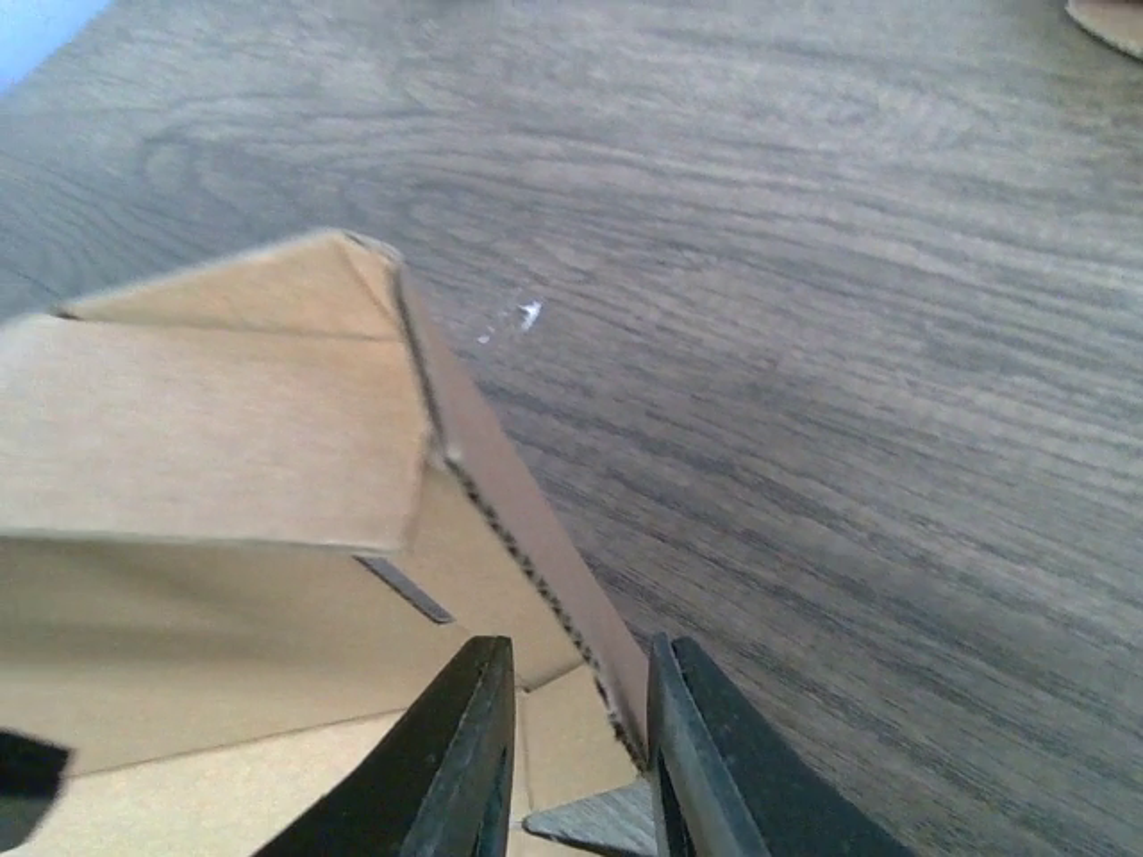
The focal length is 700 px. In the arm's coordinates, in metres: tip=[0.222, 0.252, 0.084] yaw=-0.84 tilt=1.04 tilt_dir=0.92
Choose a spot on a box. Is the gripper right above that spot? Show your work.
Box: pixel (268, 500)
Spot straight below the gripper: (579, 680)
Offset right in the picture ≈ -0.011 m
Offset up in the picture ≈ 0.003 m
Picture right, in the arm's axes = (cos(yaw), sin(yaw)) = (cos(-0.84), sin(-0.84)) = (0.667, -0.745)
Picture up, in the arm's axes = (-sin(yaw), cos(yaw)) = (0.745, 0.667)
Move = offset right · picture right + offset up · picture up = -0.011 · (0.667, -0.745) + 0.003 · (0.745, 0.667) = (-0.005, 0.010) m
New position = tip + move = (0.222, 0.252) + (-0.005, 0.010) = (0.217, 0.262) m
Length of the move = √((-0.005)² + 0.010²) = 0.011 m
Lined up (within 0.02 m)? 0.011 < 0.02, so yes
